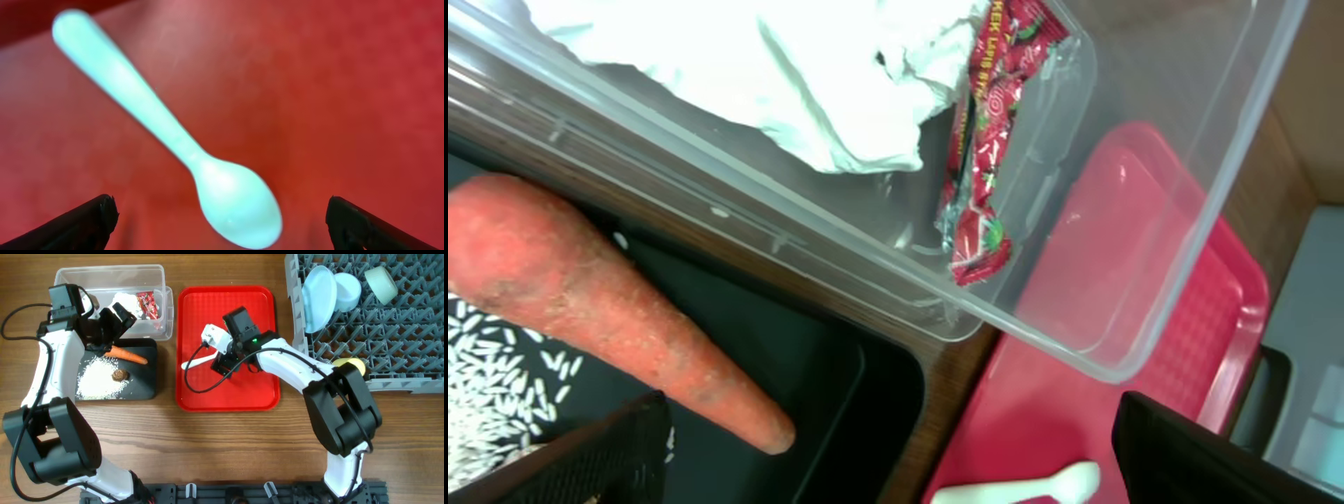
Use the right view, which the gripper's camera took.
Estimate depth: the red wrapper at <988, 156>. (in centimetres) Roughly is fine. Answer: 21 cm.
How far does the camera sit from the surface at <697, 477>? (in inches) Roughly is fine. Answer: 8 in.
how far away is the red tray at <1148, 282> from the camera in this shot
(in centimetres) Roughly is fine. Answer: 17 cm.
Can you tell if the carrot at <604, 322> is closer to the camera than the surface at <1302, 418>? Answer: Yes.
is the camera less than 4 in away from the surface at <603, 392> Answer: No.
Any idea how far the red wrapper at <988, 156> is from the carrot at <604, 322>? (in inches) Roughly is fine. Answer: 7 in.
